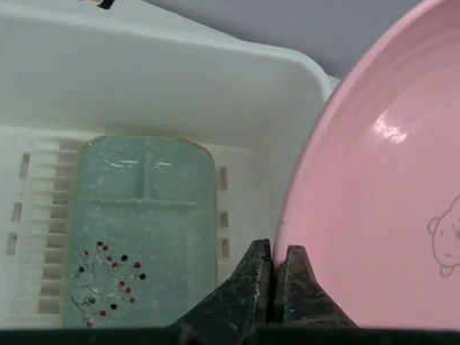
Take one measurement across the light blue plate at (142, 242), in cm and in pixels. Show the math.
Physical size ≈ 13.4 cm
Edge pixels: (70, 231), (215, 231)
Size in pixels = 215 − 70 = 145 px
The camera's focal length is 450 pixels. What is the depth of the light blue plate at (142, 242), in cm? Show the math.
Distance from the camera = focal length × physical size / size in pixels = 450 × 13.4 / 145 = 41.6 cm
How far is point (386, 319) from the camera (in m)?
0.18
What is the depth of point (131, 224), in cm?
43.1
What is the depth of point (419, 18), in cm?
13.9
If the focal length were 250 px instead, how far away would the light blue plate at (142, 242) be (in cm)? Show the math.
Distance from the camera = focal length × physical size / size in pixels = 250 × 13.4 / 145 = 23.1 cm
